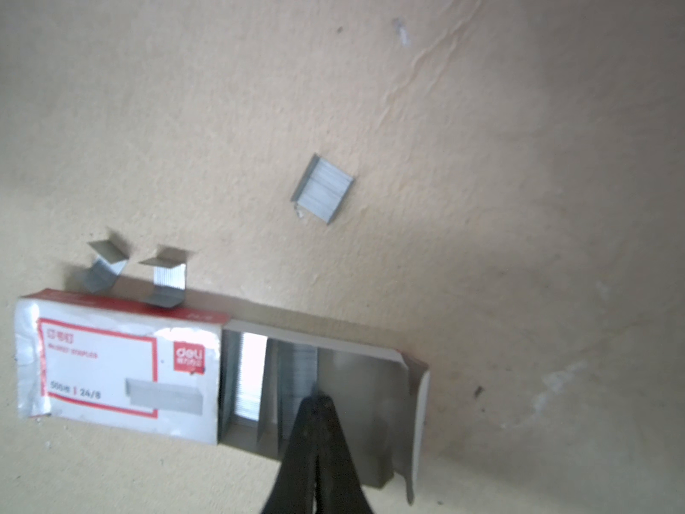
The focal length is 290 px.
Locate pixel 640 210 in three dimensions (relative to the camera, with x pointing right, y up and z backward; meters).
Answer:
(0.078, 0.012, -0.083)

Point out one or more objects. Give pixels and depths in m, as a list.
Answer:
- red-and-white staple box (119, 373): 0.087 m

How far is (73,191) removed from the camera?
0.298 feet

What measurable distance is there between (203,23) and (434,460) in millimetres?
146

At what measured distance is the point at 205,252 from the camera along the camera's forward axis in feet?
0.302

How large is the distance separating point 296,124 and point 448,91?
0.139ft

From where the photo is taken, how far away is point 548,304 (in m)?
0.089

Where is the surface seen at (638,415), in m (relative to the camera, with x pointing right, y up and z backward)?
(0.085, -0.043, -0.093)

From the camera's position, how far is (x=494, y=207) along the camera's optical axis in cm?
8.5

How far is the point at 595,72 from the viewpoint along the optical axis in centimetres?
7.8

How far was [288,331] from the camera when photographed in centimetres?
9.4

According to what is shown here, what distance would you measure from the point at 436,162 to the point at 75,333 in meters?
0.122

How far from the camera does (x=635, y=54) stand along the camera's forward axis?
0.254 ft

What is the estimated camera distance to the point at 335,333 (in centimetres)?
9.4

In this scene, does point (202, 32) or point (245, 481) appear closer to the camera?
point (202, 32)

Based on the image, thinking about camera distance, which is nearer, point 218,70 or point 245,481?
point 218,70

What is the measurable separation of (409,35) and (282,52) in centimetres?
3.5
